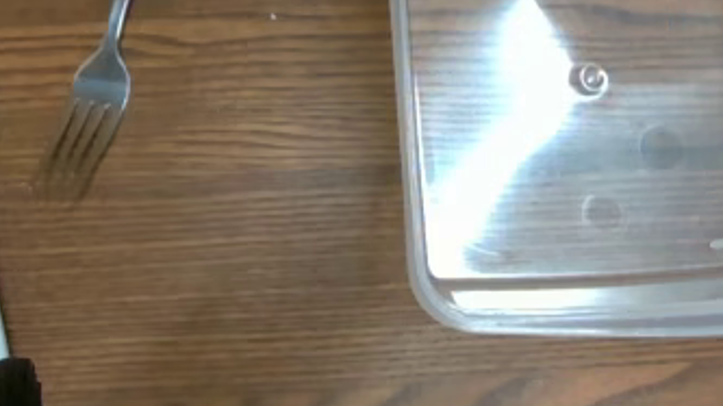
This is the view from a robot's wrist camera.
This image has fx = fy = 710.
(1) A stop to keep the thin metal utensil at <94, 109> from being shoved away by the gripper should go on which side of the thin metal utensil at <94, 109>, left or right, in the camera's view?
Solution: left
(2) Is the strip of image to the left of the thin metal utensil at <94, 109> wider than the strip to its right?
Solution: no
